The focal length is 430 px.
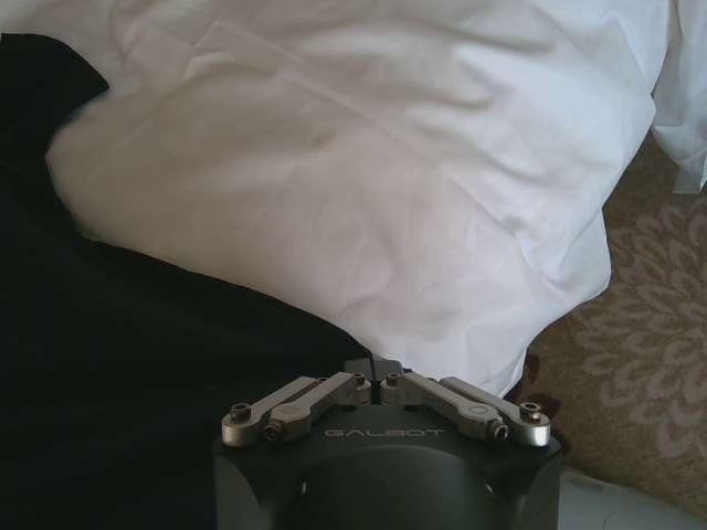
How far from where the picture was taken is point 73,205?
31.8 cm

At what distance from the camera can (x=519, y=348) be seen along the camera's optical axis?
0.337 meters

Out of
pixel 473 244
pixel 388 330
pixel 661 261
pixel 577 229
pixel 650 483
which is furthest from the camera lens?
pixel 661 261

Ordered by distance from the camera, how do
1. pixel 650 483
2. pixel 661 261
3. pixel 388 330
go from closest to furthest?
1. pixel 388 330
2. pixel 650 483
3. pixel 661 261

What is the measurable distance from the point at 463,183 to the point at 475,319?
93 millimetres

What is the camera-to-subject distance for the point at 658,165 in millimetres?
901

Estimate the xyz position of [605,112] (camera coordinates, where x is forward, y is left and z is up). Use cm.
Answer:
(34.8, -20.7, 12.7)

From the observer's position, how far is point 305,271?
0.888 ft

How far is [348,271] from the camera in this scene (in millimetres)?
272

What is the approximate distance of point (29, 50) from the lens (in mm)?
385

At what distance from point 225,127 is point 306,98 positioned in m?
0.060

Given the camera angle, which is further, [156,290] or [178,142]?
[178,142]

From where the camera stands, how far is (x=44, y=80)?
1.202ft

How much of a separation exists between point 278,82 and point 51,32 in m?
0.262

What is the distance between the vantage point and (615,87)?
1.152 feet

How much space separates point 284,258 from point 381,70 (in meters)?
0.147

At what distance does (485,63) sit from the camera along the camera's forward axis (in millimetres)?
310

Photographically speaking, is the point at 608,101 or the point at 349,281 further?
the point at 608,101

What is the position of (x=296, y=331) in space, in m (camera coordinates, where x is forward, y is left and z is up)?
(0.257, 0.031, -0.037)

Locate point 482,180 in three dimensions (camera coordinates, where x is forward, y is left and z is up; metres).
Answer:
(0.300, -0.092, 0.062)

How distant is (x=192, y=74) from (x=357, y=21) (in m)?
0.129

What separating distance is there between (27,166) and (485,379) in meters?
0.387

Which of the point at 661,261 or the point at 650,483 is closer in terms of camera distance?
the point at 650,483
